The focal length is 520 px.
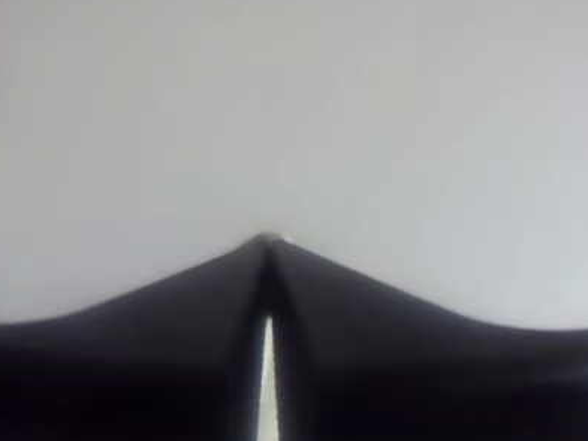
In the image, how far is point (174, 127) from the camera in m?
0.637

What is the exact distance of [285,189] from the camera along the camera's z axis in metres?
0.616

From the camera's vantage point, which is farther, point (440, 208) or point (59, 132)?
point (59, 132)

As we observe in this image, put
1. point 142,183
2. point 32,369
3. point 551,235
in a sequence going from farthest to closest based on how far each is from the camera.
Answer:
point 142,183, point 551,235, point 32,369

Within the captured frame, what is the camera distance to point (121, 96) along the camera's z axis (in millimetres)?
650

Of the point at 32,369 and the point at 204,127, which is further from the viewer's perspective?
the point at 204,127

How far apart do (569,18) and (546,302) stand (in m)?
0.368

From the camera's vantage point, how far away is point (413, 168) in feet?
1.962

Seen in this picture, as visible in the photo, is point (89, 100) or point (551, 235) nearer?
point (551, 235)

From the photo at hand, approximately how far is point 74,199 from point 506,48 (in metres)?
0.601

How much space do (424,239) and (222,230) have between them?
241mm

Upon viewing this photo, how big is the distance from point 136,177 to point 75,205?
10.0cm

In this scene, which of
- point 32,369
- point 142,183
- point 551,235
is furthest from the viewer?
point 142,183

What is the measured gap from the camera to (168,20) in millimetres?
648

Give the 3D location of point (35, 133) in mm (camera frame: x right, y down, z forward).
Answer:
(-372, -113, 666)

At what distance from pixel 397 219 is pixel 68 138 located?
0.450m

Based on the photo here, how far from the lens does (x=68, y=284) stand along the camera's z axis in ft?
2.119

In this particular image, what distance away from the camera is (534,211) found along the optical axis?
577 millimetres

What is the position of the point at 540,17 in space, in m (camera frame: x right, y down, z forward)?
(0.329, -0.252, 0.580)

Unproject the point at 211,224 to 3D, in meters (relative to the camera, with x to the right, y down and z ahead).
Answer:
(-0.100, 0.007, 0.625)

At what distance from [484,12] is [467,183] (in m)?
0.223

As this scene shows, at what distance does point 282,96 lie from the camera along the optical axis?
0.622 metres

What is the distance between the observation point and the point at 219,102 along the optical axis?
2.071ft
